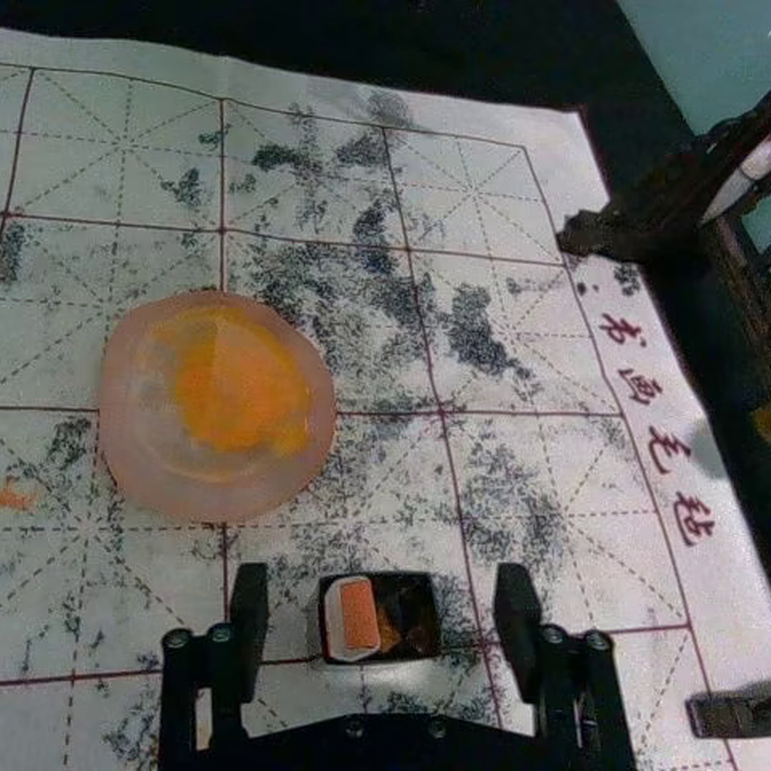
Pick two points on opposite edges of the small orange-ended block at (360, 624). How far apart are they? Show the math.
True size: about 1.9 cm
Endpoints: (357, 583), (363, 648)
Size in pixels = sqrt((363 - 357)^2 + (648 - 583)^2) = 65 px
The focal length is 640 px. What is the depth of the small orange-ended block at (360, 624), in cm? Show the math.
Distance from the camera = focal length * true size / size in pixels = 640 * 1.9 / 65 = 18.7 cm
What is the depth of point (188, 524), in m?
0.24
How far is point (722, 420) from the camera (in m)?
0.33
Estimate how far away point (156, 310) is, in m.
0.27
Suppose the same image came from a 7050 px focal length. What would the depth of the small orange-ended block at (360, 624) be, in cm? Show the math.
Distance from the camera = focal length * true size / size in pixels = 7050 * 1.9 / 65 = 206.1 cm
